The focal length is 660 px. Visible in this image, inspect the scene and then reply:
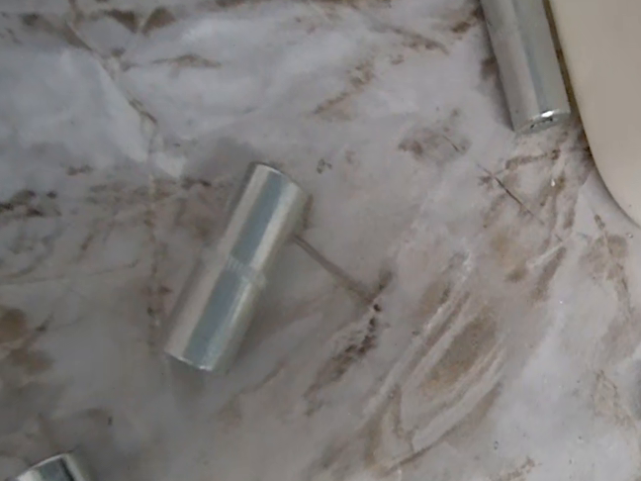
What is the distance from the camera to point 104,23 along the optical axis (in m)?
0.184

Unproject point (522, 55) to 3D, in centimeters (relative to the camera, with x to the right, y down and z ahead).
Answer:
(5.6, -4.7, 18.5)

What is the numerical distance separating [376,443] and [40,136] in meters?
0.103

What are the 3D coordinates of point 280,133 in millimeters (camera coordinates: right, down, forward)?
(-8, -25, 186)

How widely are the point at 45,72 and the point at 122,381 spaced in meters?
0.068

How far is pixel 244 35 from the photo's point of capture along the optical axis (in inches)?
7.42

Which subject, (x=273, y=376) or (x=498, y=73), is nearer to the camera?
(x=273, y=376)

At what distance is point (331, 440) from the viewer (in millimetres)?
174

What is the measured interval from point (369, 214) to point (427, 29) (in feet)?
0.173

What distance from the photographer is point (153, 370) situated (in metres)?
0.172

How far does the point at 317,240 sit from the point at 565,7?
3.54 inches

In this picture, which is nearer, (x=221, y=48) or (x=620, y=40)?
(x=620, y=40)

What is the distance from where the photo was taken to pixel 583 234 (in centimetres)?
19.3

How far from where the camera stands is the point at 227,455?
171mm

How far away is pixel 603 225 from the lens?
0.638ft

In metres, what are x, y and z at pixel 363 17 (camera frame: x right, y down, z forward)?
(0.014, -0.055, 0.194)

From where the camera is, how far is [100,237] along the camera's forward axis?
17.6cm

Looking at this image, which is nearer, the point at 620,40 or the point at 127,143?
the point at 620,40

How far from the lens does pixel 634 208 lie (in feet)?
0.591

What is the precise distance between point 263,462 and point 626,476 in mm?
108

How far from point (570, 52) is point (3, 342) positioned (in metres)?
0.156
